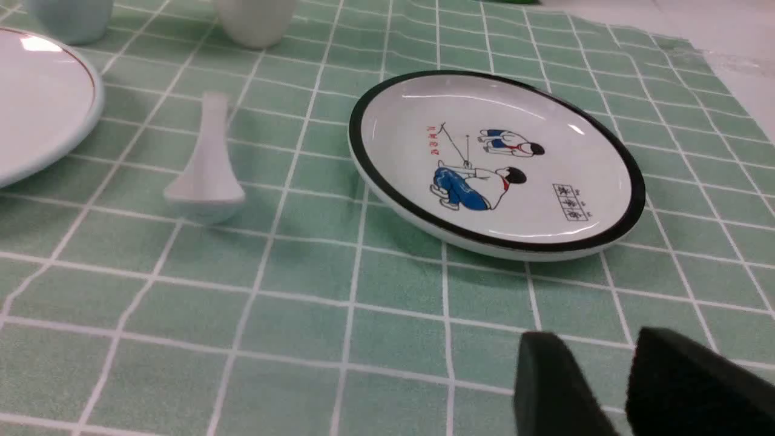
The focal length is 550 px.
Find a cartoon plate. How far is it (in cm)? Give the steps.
Position in the image: (504, 171)
Edge pixels: (350, 118), (640, 214)
Apparent span = √((640 − 350)² + (214 − 118)²) = 305 px
Physical span ≈ 18.6 cm
Depth = focal length × physical span ÷ apparent span = 550 × 18.6 ÷ 305 = 33.5 cm
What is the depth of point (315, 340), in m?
0.25
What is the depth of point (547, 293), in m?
0.30
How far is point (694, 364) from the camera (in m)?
0.09
